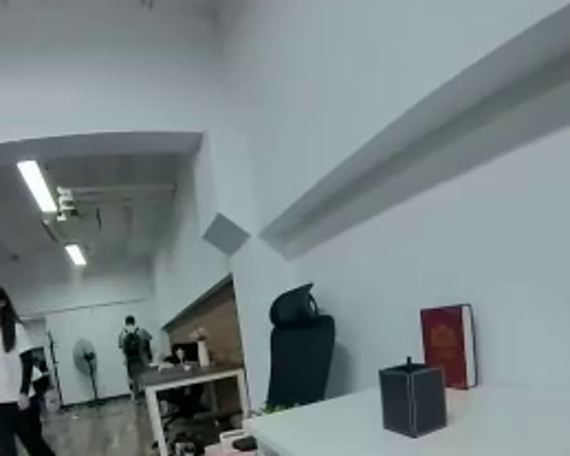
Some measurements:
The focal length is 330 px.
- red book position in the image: <447, 346>
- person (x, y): <5, 399>
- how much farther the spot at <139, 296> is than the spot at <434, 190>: 4.53 meters.
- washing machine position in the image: Washing machine not visible.
